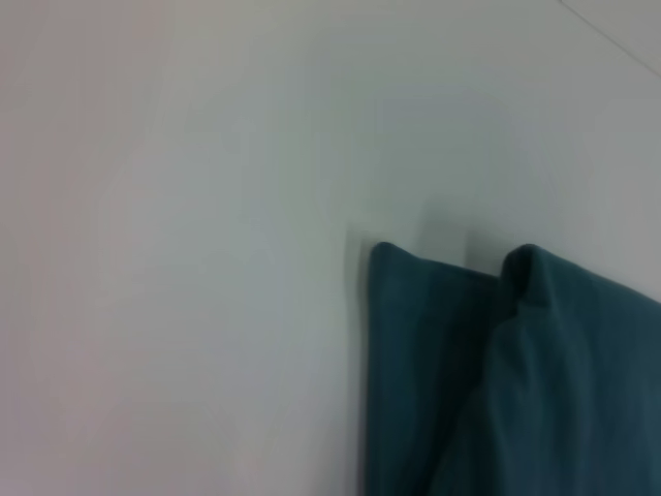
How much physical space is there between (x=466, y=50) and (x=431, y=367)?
0.149m

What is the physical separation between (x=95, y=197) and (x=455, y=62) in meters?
0.172

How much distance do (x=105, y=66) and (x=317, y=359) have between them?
10.9 cm

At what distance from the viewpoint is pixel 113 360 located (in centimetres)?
16.6

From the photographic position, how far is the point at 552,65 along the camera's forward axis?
1.039 feet

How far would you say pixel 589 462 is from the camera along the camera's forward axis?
0.216m

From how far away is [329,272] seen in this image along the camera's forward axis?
0.211 m

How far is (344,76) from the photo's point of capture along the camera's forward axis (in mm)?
239

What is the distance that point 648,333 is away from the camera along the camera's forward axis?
9.83 inches

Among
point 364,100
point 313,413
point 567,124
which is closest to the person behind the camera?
point 313,413

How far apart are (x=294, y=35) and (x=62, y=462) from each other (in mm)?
160

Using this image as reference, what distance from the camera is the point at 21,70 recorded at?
0.174 m

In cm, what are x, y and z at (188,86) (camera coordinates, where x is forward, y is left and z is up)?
(20.1, 4.3, 5.3)

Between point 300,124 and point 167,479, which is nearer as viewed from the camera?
point 167,479

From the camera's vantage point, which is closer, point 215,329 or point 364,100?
point 215,329

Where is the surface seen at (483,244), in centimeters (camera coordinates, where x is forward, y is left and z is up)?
(25.5, -6.5, 0.3)

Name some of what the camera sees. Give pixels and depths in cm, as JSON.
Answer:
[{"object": "shirt", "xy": [496, 382], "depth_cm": 20.4}]

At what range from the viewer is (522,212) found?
0.897 ft
